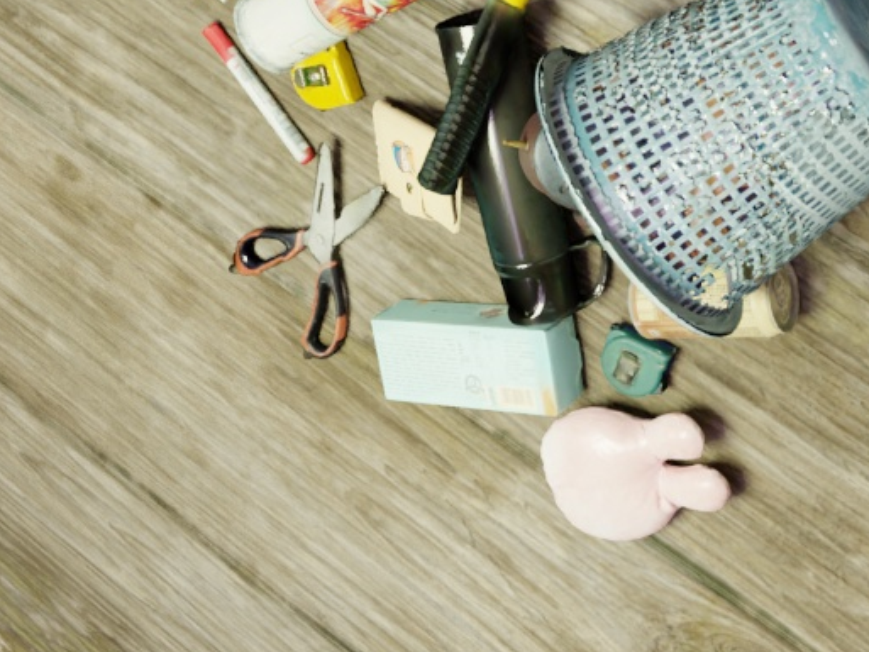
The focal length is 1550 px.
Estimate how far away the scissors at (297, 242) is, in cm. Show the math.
Edge pixels: (337, 148), (232, 271)
Actual span parallel to the image plane ≈ 14.0 cm
Span in pixels = √((337 − 232)² + (271 − 148)²) = 162 px
Depth = focal length × actual span / span in pixels = 1550 × 14.0 / 162 = 134.0 cm
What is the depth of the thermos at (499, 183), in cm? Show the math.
Edge pixels: (467, 12), (567, 318)
Actual span parallel to the image plane ≈ 24.8 cm
Span in pixels = √((567 − 467)² + (318 − 12)²) = 322 px
Depth = focal length × actual span / span in pixels = 1550 × 24.8 / 322 = 119.4 cm
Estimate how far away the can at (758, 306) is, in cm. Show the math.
Edge pixels: (629, 316), (799, 299)
Actual span parallel to the image plane ≈ 12.6 cm
Span in pixels = √((799 − 629)² + (316 − 299)²) = 171 px
Depth = focal length × actual span / span in pixels = 1550 × 12.6 / 171 = 114.2 cm
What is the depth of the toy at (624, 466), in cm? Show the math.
Edge pixels: (544, 475), (726, 476)
Actual span parallel to the image plane ≈ 14.5 cm
Span in pixels = √((726 − 544)² + (476 − 475)²) = 182 px
Depth = focal length × actual span / span in pixels = 1550 × 14.5 / 182 = 123.5 cm
